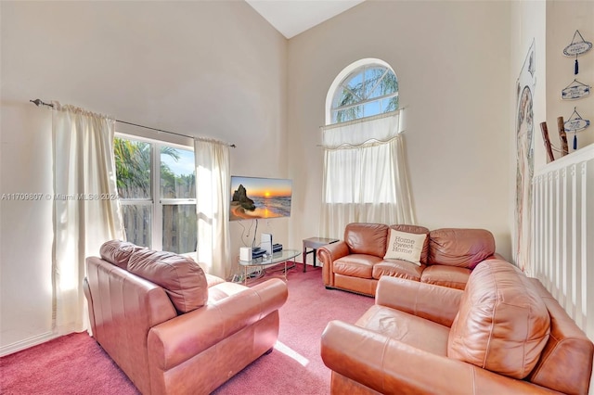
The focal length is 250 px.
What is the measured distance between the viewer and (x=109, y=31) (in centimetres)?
251

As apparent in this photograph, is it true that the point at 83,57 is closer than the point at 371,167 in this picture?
Yes

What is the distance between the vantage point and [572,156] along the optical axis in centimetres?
115

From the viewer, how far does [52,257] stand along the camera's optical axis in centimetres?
214

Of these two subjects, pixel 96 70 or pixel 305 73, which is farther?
pixel 305 73

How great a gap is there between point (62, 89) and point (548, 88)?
3.89 meters

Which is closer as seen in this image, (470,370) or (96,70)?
(470,370)

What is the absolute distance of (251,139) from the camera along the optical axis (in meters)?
4.03

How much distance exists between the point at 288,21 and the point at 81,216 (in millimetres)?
4320

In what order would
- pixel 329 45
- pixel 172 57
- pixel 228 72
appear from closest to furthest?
pixel 172 57 < pixel 228 72 < pixel 329 45

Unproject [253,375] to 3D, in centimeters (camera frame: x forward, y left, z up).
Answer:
(167, 29, -121)

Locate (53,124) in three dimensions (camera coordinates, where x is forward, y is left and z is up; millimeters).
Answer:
(2117, 2098, 627)

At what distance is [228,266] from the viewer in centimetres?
351

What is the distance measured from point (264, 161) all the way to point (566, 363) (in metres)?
3.92

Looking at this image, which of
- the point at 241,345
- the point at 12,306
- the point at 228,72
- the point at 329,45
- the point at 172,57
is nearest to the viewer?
the point at 241,345

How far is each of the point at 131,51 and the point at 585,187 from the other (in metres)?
3.76

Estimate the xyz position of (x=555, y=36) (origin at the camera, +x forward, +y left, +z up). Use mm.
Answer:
(1661, -1746, 1088)

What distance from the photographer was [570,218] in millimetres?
1208

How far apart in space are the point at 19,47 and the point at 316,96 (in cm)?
364

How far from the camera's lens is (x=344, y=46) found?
4184 millimetres

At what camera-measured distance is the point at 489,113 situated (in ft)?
10.1

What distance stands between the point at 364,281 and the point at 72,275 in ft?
9.71

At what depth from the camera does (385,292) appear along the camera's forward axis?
1.84 metres
